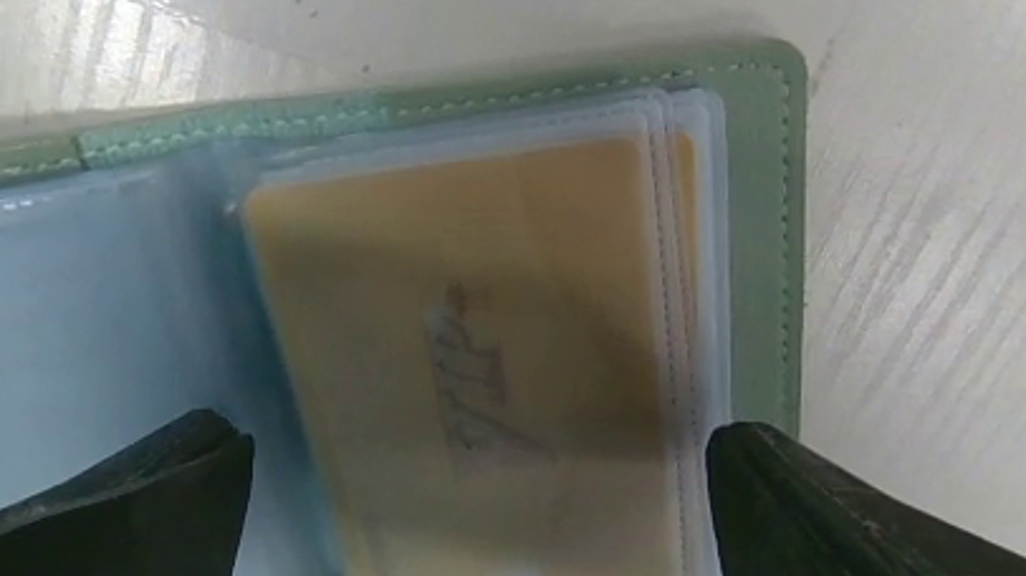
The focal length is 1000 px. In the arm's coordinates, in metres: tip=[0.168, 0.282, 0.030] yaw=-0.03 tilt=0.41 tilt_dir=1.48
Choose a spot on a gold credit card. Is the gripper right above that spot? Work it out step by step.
Gold credit card: pixel (466, 309)
Where the gripper would land: (474, 429)
Gap right in the image ~ -0.001 m
Gap up in the image ~ 0.020 m
Image right, in the arm's axes = (cos(yaw), sin(yaw)) = (cos(-0.03), sin(-0.03)) = (1.000, -0.030)
Image up, in the arm's axes = (-sin(yaw), cos(yaw)) = (0.030, 1.000)
Move = gap right * image right + gap up * image up = -0.001 * (1.000, -0.030) + 0.020 * (0.030, 1.000) = (0.000, 0.020) m
Target = tip + move = (0.168, 0.282) + (0.000, 0.020) = (0.168, 0.302) m
Distance to move = sqrt(0.000**2 + 0.020**2) = 0.02000 m
Lined up (within 0.02 m)? 0.02000 >= 0.02, so no
